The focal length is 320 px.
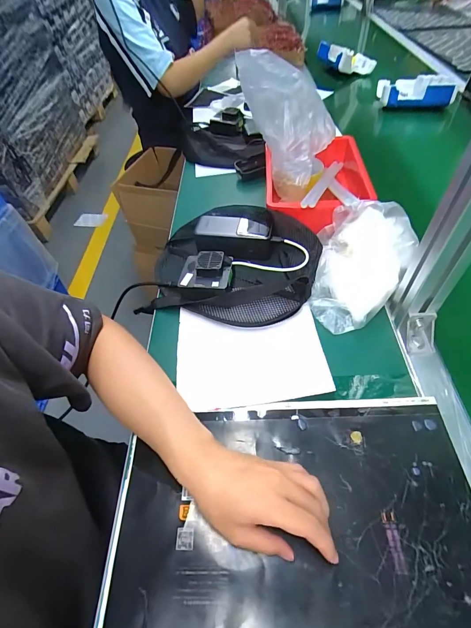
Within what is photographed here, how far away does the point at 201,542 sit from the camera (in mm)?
315

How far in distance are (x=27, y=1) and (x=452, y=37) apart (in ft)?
7.511

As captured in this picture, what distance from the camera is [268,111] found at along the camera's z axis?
0.657 metres

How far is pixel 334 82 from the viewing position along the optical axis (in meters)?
1.074

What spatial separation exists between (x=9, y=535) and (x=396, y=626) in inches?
12.52

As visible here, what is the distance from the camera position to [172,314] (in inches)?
19.78

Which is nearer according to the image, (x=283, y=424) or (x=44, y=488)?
(x=44, y=488)

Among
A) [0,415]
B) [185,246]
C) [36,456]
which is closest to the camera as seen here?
[0,415]

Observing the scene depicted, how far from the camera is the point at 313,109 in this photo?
56.4cm

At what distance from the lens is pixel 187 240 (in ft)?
1.924

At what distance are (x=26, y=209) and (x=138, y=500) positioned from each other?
195.8 centimetres

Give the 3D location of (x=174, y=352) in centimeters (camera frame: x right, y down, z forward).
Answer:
(-10.0, 6.3, 52.8)

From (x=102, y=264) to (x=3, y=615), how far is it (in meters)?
1.721

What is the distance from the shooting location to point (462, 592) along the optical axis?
0.907ft

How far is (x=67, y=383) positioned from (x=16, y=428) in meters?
0.061

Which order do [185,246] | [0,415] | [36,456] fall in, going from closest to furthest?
1. [0,415]
2. [36,456]
3. [185,246]

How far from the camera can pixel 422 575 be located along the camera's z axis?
28.7 cm

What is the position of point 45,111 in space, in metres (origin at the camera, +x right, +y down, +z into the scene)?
(-1.185, -1.263, 2.004)

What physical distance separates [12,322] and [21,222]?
1016 mm

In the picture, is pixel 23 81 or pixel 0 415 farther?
pixel 23 81

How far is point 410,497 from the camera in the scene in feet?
1.063

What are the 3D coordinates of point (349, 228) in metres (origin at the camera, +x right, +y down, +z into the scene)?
(0.173, -0.130, 0.487)

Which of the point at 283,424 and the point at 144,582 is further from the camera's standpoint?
the point at 283,424
